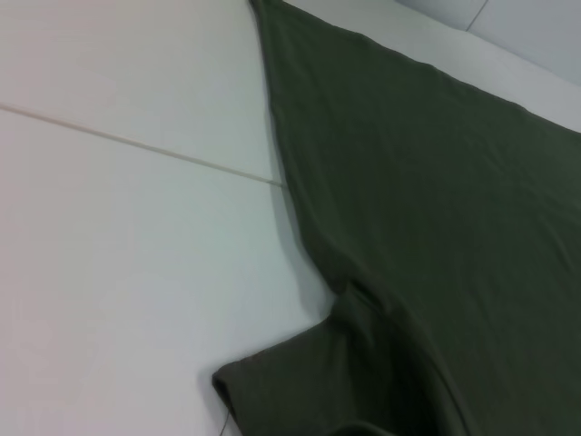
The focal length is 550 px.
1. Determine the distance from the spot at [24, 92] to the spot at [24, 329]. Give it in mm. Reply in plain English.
Between the spot at [24, 92] and the spot at [24, 329], the distance is 151 millimeters.
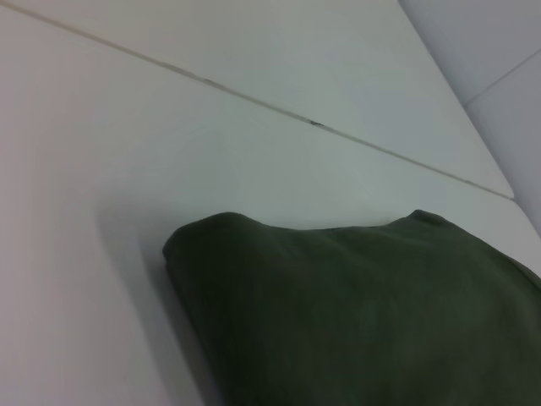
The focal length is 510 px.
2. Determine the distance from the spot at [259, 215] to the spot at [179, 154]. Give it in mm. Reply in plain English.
Between the spot at [259, 215] and the spot at [179, 154], the distance is 58 millimeters.
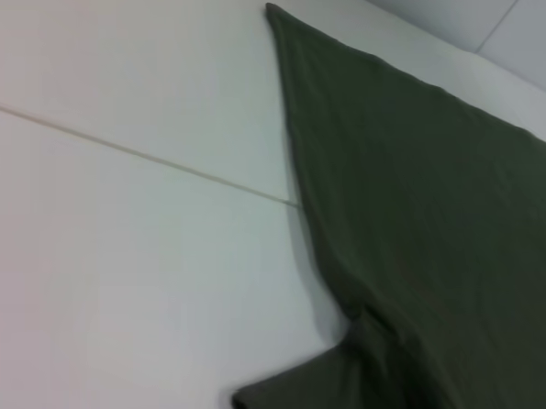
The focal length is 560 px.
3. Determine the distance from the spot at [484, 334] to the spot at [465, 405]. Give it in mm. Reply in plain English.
Between the spot at [484, 334] and the spot at [465, 405], the distance is 68 millimeters.
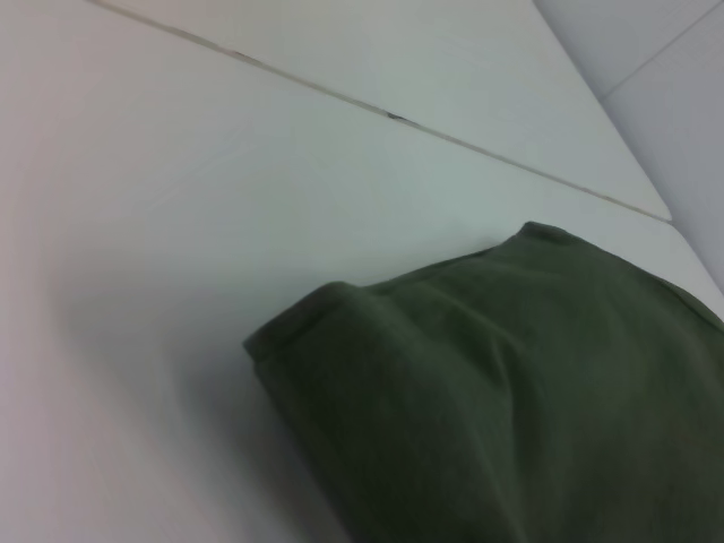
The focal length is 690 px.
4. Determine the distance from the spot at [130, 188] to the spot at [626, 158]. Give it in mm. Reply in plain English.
Between the spot at [130, 188] and the spot at [626, 158], the distance is 636 millimeters.
